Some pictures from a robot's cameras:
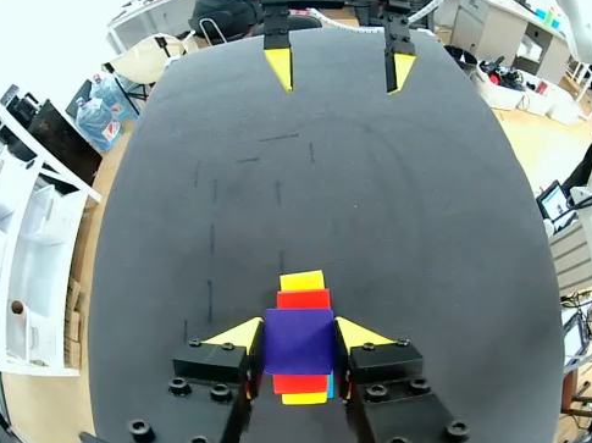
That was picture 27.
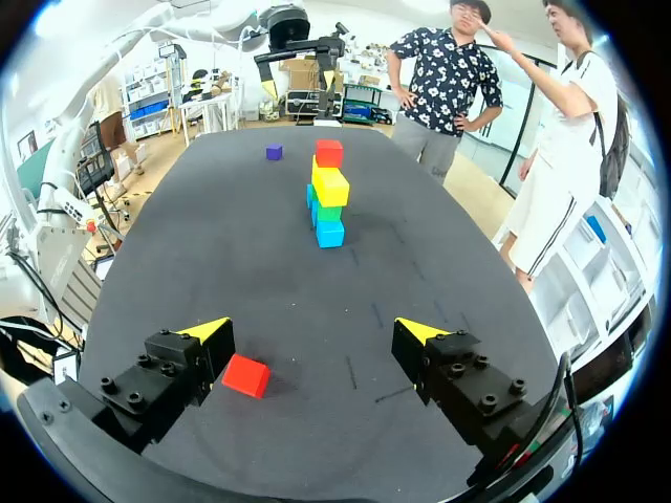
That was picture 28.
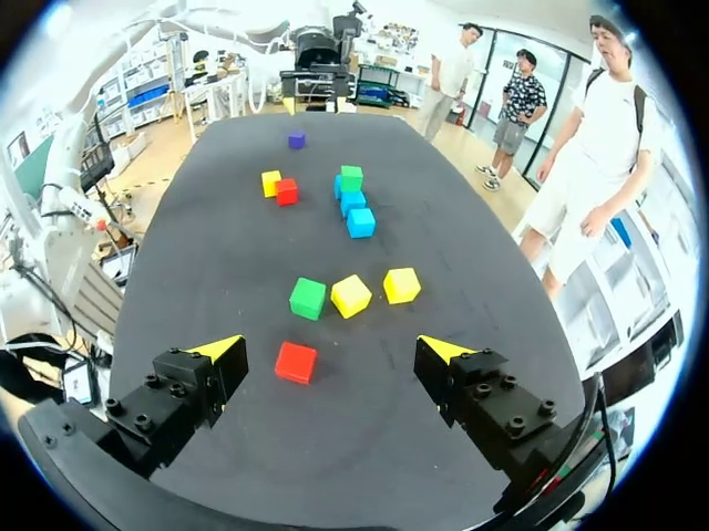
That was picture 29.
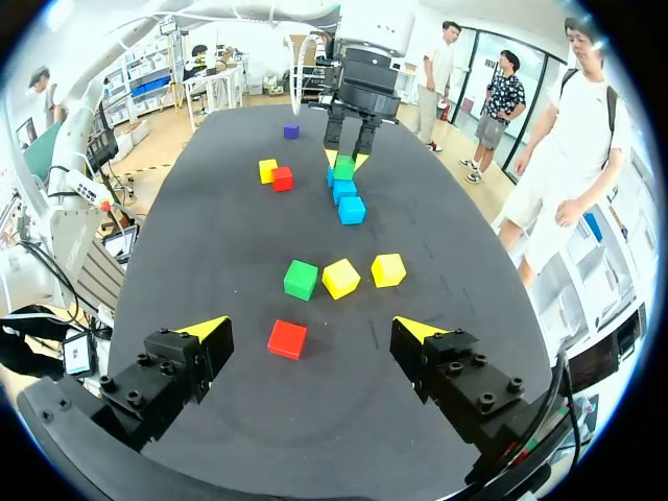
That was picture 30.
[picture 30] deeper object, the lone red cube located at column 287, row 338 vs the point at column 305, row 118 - The point at column 305, row 118.
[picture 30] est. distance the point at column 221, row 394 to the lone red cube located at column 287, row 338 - 3.8 inches.
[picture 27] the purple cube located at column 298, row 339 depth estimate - 4.0 inches.
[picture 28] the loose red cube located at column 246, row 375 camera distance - 5.8 inches.
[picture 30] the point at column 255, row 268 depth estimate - 10.6 inches.
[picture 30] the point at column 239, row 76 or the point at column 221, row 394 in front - The point at column 221, row 394.
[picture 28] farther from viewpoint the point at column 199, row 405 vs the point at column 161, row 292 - The point at column 161, row 292.
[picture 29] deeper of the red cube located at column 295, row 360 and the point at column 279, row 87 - The point at column 279, row 87.
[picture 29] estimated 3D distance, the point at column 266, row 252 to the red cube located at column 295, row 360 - 6.2 inches.
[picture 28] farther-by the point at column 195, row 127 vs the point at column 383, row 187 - 100.6 inches.
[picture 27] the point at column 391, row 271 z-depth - 10.2 inches.
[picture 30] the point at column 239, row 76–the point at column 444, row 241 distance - 146.8 inches.
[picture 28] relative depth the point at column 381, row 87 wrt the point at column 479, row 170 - 24.8 inches.
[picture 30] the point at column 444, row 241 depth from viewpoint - 12.9 inches.
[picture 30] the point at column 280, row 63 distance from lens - 110.4 inches.
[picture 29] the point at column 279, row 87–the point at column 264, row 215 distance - 148.8 inches.
